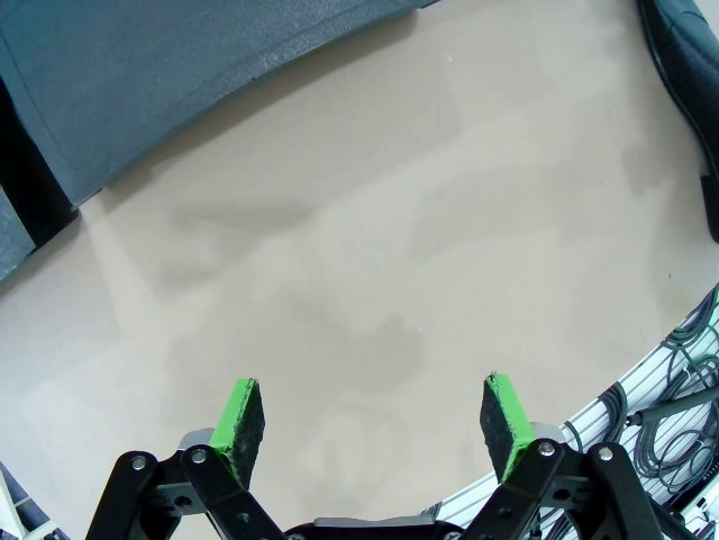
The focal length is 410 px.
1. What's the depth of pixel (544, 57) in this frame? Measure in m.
0.23
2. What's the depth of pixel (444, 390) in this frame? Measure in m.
0.26
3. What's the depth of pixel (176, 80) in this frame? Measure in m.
0.15
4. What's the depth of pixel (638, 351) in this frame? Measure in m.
0.28
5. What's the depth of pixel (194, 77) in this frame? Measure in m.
0.15
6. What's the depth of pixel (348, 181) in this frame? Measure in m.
0.23
